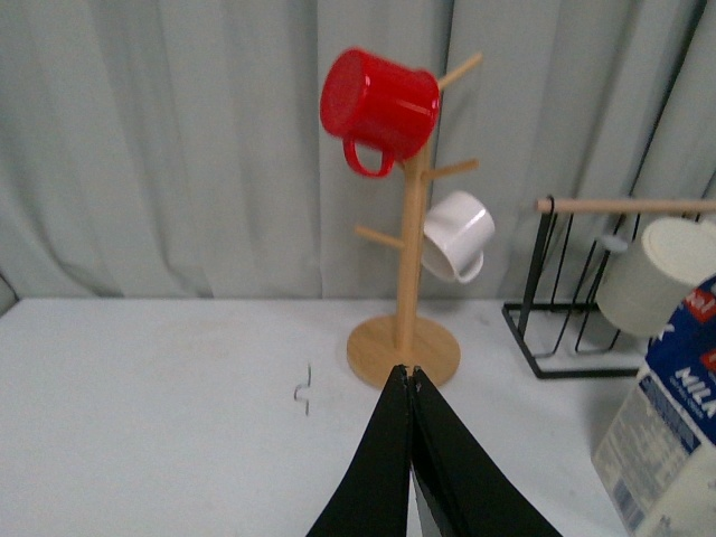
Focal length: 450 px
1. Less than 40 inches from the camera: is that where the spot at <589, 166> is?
Yep
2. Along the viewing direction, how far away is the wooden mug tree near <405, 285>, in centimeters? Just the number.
45.2
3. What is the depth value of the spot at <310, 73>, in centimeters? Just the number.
43.3
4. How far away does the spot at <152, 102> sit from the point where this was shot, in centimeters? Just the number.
44.9
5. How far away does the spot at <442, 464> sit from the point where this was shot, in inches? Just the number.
2.7
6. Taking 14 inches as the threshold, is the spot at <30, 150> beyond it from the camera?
Yep
